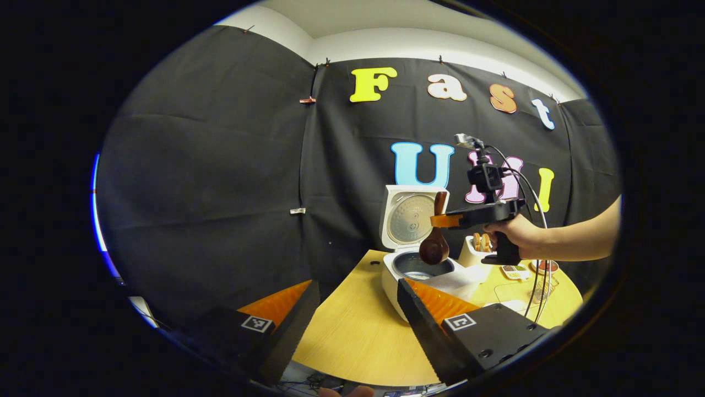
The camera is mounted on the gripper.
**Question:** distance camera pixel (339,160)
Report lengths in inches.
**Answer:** 37.4 inches

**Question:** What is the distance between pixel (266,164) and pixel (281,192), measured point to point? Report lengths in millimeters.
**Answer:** 181 millimeters

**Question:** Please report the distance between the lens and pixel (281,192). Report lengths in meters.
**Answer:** 0.830 meters

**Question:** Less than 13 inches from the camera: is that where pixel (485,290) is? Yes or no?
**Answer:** no

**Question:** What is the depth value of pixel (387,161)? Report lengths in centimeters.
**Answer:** 89.7 centimeters

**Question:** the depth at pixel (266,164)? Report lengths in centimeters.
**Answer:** 72.4 centimeters

